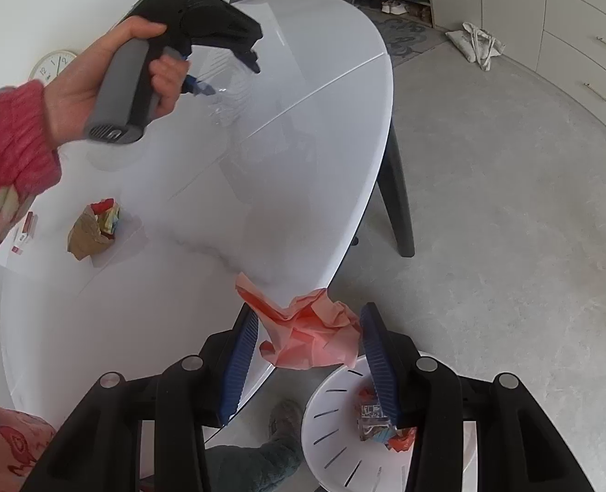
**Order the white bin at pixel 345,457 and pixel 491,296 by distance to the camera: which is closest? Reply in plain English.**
Should be the white bin at pixel 345,457.

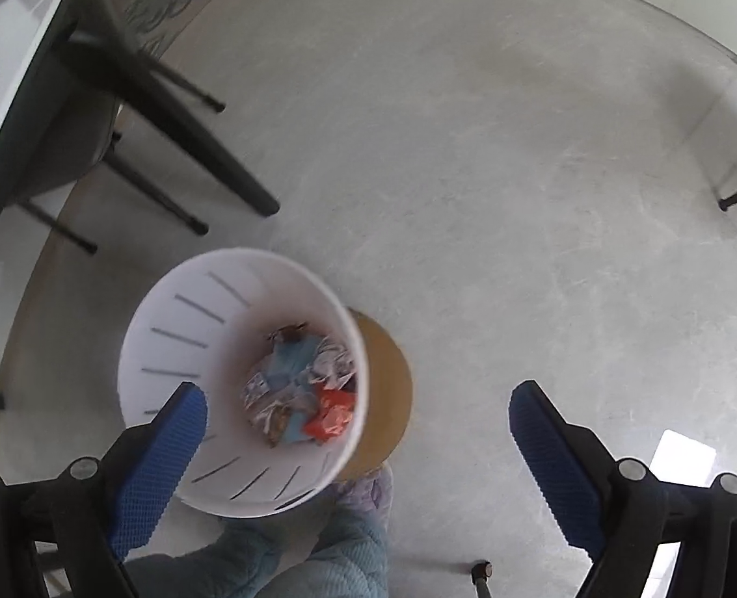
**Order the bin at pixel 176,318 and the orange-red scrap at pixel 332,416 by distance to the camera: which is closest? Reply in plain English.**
Should be the bin.

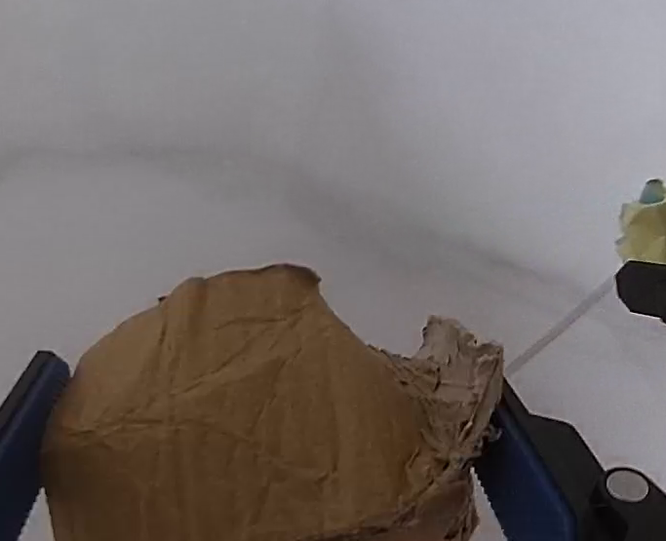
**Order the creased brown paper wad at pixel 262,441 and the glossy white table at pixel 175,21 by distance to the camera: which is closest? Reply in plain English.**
Should be the creased brown paper wad.

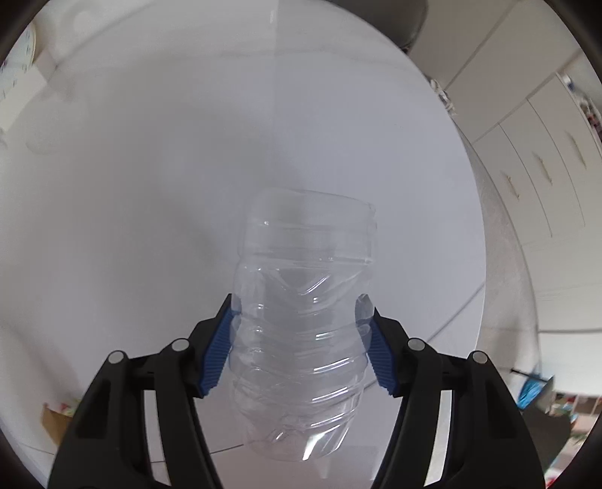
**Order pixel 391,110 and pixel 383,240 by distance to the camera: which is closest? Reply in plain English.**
Should be pixel 383,240.

